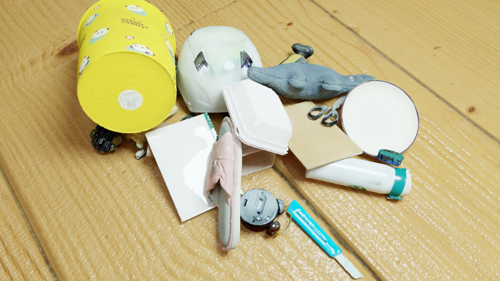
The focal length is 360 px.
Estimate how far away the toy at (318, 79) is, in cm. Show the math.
Edges: (247, 71), (374, 79)
Real size across the view ≈ 31.5 cm
Size in pixels = √((374 - 247)² + (79 - 71)²) = 127 px
Distance from the camera = focal length · real size / size in pixels = 360 · 31.5 / 127 = 89.3 cm
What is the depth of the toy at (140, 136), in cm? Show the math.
Edges: (124, 139), (178, 110)
Real size across the view ≈ 14.6 cm
Size in pixels = √((178 - 124)² + (139 - 110)²) = 61 px
Distance from the camera = focal length · real size / size in pixels = 360 · 14.6 / 61 = 86.2 cm
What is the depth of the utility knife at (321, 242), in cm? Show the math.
Edges: (289, 204), (357, 278)
Real size across the view ≈ 20.8 cm
Size in pixels = √((357 - 289)² + (278 - 204)²) = 100 px
Distance from the camera = focal length · real size / size in pixels = 360 · 20.8 / 100 = 74.9 cm
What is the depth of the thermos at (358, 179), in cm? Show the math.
Edges: (307, 170), (409, 193)
Real size across the view ≈ 23.3 cm
Size in pixels = √((409 - 307)² + (193 - 170)²) = 105 px
Distance from the camera = focal length · real size / size in pixels = 360 · 23.3 / 105 = 79.9 cm
